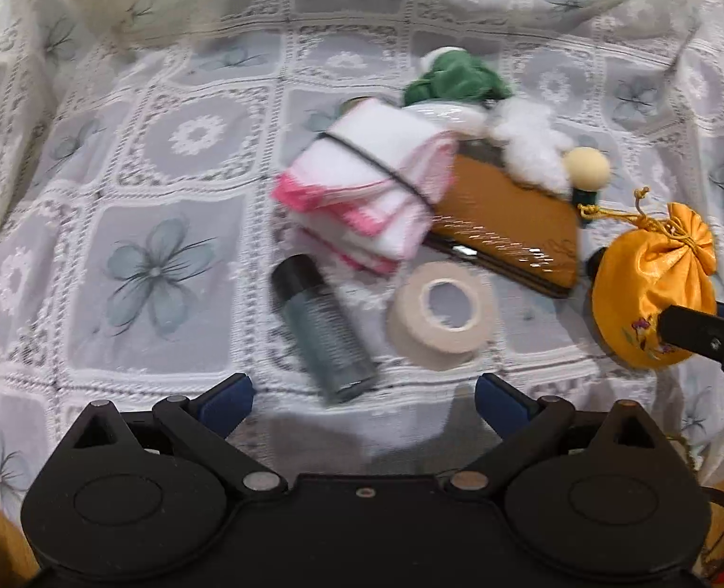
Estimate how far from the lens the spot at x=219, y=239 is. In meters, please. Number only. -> 0.185
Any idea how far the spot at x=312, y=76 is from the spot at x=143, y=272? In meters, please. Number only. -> 0.230
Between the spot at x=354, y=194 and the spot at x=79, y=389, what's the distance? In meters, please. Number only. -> 0.170
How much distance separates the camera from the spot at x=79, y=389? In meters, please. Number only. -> 0.135
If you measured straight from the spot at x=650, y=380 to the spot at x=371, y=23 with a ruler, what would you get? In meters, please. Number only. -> 0.396
